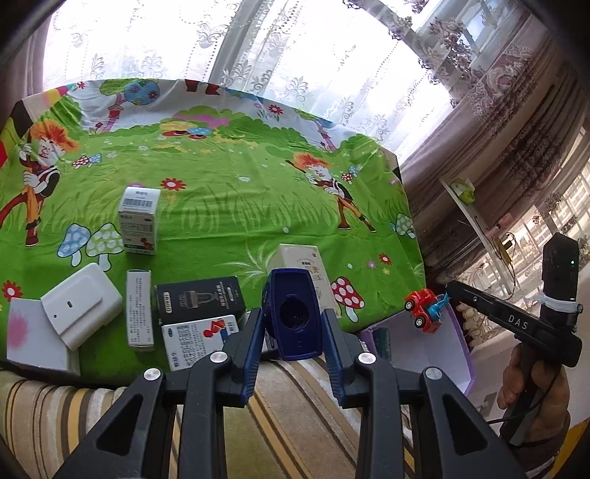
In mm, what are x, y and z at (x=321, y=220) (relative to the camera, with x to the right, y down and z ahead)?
(55, -62, 404)

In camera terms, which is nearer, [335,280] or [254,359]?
[254,359]

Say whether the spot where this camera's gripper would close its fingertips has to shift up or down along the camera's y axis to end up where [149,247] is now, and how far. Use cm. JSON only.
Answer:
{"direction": "up", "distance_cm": 4.3}

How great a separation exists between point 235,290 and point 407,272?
364 mm

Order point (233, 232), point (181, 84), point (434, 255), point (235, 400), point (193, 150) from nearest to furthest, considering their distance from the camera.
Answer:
point (235, 400), point (233, 232), point (193, 150), point (181, 84), point (434, 255)

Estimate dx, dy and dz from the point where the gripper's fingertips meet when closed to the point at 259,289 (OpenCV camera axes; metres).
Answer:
(-0.038, 0.007, 0.140)

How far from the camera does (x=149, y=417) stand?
0.140 feet

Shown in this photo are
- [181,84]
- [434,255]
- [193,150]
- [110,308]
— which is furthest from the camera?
[434,255]

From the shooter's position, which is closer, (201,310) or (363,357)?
(363,357)

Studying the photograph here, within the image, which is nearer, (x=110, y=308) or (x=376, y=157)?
(x=110, y=308)

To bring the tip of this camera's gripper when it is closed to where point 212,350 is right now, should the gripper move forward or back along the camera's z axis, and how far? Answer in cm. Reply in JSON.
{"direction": "forward", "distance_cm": 4.1}

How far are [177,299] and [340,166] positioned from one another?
1.757ft

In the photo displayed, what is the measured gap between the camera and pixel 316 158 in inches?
21.89

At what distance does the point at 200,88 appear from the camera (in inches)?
17.38

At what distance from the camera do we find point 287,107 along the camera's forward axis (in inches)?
23.32

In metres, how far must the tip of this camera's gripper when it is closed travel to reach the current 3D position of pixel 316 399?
0.09

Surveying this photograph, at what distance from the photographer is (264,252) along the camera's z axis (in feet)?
1.00

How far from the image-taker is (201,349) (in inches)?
6.61

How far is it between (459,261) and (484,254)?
0.744ft

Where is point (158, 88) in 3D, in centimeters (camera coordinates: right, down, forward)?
(-33.4, -41.9, 38.5)

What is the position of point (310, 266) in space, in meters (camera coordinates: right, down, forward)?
(0.022, 0.013, 0.257)

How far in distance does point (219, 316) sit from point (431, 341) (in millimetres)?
526

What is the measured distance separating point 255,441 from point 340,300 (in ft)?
0.76

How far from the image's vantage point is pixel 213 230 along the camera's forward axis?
0.29 metres

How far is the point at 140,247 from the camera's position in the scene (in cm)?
21.1

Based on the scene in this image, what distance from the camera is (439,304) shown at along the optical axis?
210mm

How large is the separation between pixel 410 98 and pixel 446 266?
1.03 m
